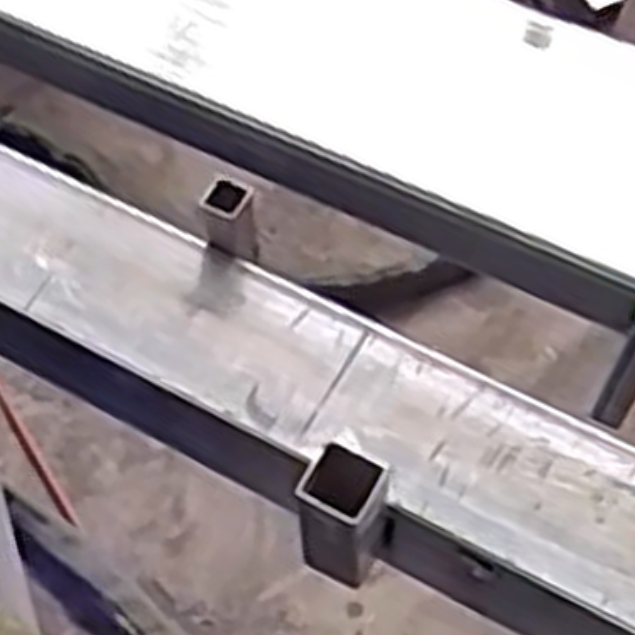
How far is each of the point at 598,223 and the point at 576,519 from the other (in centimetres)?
25.8

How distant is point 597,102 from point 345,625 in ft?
2.294

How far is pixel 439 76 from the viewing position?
81.0 cm

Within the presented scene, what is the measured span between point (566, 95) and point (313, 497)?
1.075ft

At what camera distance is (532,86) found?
0.777m

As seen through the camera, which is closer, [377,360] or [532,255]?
[377,360]

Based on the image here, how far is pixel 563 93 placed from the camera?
76.8cm

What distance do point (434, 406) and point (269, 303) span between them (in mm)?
95

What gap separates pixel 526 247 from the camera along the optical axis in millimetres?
701

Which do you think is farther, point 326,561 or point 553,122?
point 553,122

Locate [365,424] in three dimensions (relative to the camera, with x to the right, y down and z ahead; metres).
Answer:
(0.022, 0.049, 0.606)

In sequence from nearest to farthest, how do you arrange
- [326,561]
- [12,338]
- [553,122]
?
[326,561] < [12,338] < [553,122]

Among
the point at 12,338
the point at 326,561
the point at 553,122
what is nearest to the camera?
the point at 326,561

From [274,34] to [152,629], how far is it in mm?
660

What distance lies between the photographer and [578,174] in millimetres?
788

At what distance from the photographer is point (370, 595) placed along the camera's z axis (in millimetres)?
1315

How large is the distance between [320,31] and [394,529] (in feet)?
1.192

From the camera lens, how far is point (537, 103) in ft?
2.564

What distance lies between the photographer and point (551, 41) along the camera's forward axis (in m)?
0.757

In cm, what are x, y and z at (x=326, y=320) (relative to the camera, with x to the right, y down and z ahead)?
(0.4, 0.1, 63.8)

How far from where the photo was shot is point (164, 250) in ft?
2.153

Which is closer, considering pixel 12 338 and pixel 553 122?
pixel 12 338

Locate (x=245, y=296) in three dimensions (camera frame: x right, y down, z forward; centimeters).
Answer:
(-3.5, -1.0, 64.0)
